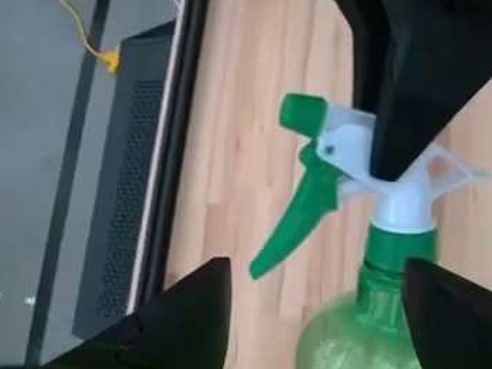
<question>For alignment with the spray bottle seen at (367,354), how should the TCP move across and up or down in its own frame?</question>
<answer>Right by 2.6 cm, down by 6.8 cm.</answer>
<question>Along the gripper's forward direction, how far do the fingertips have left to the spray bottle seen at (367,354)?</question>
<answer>6.0 cm.</answer>
